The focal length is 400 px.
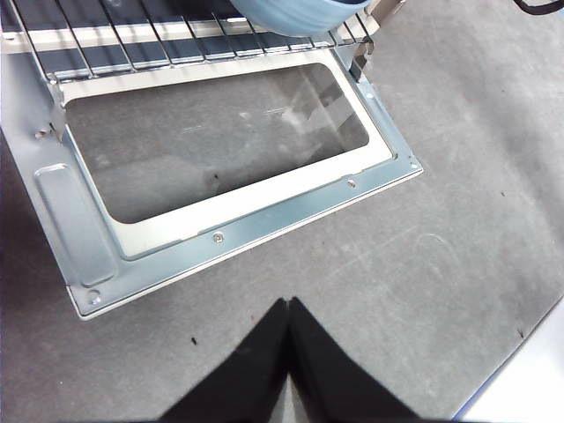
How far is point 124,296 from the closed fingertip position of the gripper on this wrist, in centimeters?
13.1

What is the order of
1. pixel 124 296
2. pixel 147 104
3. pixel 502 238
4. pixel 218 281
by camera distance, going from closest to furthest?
1. pixel 124 296
2. pixel 218 281
3. pixel 147 104
4. pixel 502 238

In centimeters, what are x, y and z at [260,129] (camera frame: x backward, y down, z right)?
(-36.3, -7.6, -2.6)

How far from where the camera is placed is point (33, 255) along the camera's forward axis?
24.6 cm

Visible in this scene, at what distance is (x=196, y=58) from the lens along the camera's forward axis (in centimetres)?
30.5

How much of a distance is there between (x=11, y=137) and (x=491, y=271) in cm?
43.2

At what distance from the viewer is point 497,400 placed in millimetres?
360

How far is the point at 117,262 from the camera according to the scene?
223mm

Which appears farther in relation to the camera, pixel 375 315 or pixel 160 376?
pixel 375 315

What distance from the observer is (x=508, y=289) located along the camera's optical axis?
425 millimetres

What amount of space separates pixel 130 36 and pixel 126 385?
0.228 metres

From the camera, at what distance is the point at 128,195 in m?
0.285

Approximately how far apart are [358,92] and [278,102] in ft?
0.254

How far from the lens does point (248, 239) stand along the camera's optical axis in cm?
26.5

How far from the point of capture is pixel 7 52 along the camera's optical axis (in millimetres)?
239

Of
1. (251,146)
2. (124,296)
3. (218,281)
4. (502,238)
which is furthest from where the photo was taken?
(502,238)

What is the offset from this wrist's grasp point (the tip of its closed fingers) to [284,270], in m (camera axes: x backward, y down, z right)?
(-0.193, 0.016, -0.005)

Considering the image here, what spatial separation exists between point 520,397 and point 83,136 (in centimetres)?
43.7

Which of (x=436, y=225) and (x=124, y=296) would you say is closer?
(x=124, y=296)

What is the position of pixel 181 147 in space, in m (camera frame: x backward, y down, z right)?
(-0.320, -0.052, -0.086)

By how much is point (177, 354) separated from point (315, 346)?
0.197 m

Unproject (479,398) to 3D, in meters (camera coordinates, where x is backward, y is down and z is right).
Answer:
(-0.353, 0.164, 0.167)

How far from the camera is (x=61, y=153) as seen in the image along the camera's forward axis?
0.773ft

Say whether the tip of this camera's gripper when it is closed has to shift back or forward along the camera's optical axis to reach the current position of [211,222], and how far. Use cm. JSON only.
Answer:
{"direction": "forward", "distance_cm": 13.6}

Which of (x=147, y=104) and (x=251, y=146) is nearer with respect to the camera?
(x=147, y=104)

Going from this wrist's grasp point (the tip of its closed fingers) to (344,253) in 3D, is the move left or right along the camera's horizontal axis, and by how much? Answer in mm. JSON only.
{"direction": "right", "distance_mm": 47}

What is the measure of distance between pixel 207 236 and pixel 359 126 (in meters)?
0.237
